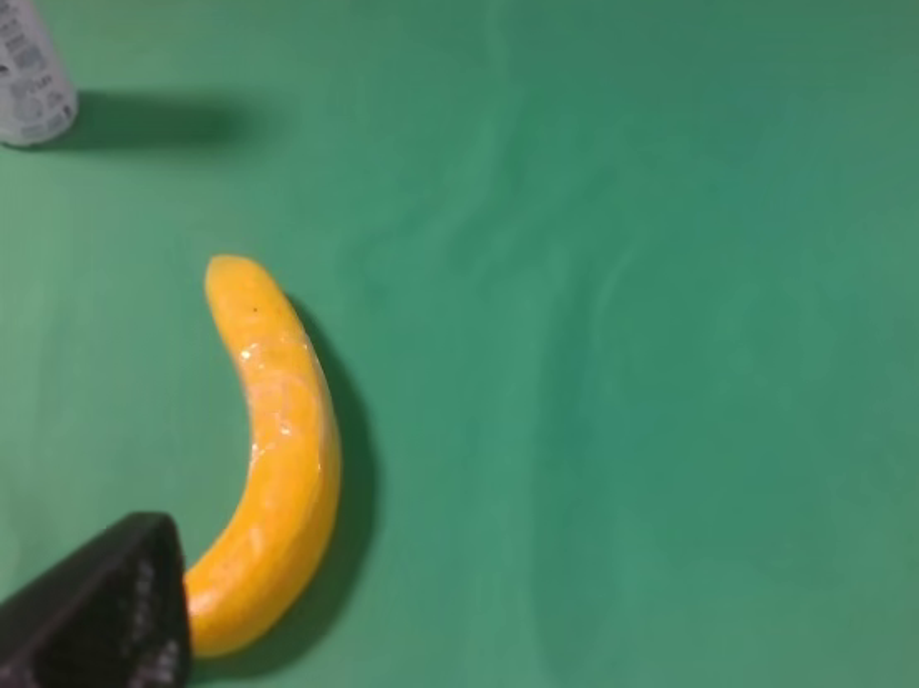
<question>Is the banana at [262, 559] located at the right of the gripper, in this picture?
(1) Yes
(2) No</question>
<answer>(2)</answer>
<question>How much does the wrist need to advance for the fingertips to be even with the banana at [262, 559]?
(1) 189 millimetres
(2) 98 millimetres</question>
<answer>(1)</answer>
